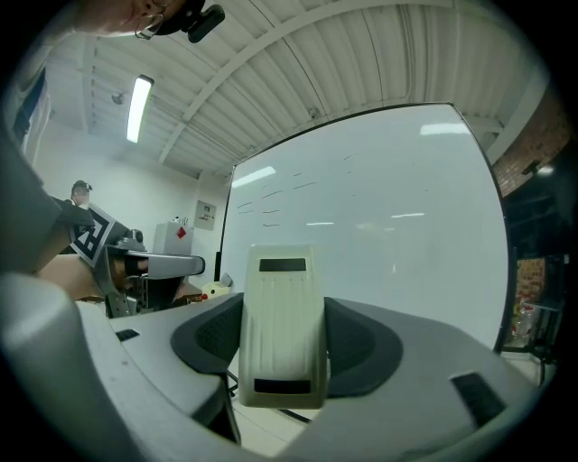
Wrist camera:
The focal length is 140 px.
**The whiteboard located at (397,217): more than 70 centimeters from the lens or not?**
No

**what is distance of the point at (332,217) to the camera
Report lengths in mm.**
432 millimeters

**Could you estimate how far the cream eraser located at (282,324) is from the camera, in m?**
0.079 meters

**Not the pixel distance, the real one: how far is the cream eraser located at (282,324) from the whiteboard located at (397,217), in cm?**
41.0 centimeters

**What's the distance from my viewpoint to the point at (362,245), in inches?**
14.5 inches

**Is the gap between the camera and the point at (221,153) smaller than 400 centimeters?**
Yes

